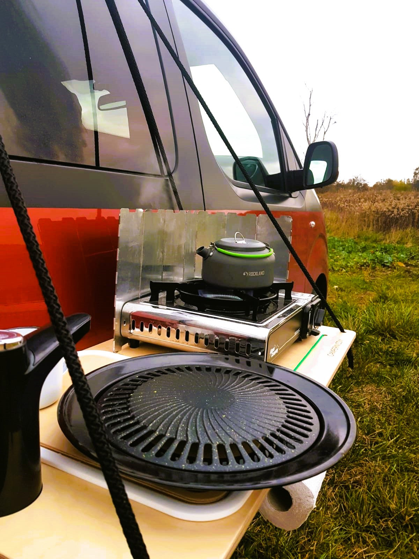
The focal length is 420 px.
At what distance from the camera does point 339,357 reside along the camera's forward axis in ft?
3.68

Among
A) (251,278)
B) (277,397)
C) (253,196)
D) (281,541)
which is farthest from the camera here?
(253,196)

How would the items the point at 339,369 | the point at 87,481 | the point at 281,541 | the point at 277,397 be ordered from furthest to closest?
the point at 339,369
the point at 281,541
the point at 277,397
the point at 87,481

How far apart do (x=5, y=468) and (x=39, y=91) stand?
82cm

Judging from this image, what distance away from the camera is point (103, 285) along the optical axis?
1.15 metres

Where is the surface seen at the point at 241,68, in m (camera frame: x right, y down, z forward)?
(0.16, -1.06, 2.08)

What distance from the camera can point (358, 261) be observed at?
7293 mm

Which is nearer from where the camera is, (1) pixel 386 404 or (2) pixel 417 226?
(1) pixel 386 404

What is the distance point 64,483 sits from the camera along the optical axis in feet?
1.82

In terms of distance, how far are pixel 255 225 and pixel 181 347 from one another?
2.27 feet

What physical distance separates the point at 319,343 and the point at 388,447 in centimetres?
103

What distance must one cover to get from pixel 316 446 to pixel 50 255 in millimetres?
688

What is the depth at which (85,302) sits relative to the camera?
1078mm

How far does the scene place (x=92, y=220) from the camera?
107 centimetres

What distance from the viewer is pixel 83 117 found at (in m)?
1.10

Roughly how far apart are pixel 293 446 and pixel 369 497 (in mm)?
1319

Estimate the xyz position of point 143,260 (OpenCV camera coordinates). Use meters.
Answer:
(-0.19, -0.06, 1.18)

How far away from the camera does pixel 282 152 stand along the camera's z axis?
244 centimetres

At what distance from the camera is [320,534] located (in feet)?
4.79

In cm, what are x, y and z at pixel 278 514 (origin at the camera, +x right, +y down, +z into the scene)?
(10, 36, 63)

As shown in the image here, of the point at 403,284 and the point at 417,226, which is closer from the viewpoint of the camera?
the point at 403,284

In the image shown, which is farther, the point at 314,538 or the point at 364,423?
the point at 364,423

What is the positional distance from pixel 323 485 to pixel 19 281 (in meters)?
1.46
